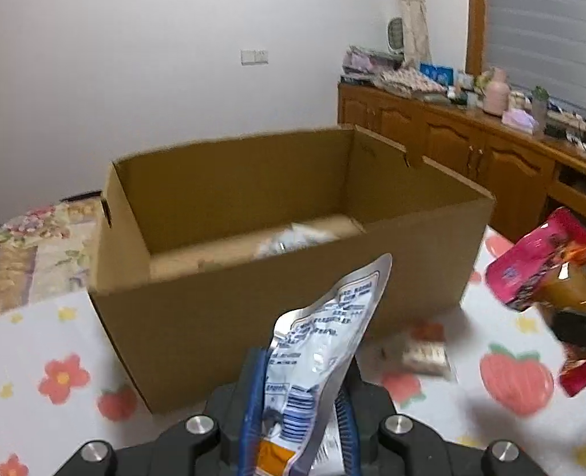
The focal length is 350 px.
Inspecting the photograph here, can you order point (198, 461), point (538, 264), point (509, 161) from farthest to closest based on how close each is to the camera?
point (509, 161) > point (538, 264) > point (198, 461)

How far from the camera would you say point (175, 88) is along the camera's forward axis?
5.865ft

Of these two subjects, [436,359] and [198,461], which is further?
[436,359]

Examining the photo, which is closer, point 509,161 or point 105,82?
point 509,161

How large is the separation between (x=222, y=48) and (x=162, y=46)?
1.153ft

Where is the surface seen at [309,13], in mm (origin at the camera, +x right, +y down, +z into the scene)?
(94, -1412, 1875)

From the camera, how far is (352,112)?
2165 mm

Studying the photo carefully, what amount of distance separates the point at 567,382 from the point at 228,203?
37.9 centimetres

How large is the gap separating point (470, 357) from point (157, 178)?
14.25 inches

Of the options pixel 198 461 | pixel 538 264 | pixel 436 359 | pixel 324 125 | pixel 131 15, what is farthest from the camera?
pixel 324 125

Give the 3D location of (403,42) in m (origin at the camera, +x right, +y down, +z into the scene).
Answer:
(0.712, -1.313, 1.994)

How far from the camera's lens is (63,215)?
1.045 meters

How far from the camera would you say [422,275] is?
0.262 m

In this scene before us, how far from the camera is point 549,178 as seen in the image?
1.072 meters

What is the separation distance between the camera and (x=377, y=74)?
6.296ft

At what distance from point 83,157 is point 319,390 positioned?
2.081 meters

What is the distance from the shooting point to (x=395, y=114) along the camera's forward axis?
1.799 metres

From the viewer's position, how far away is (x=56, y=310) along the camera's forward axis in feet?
1.022

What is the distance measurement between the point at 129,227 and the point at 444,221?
0.284m

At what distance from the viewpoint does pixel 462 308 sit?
320 millimetres

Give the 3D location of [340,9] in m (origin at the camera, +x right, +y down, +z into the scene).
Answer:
(0.295, -1.501, 1.928)

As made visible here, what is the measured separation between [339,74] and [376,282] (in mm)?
2371

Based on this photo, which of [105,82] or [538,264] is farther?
[105,82]
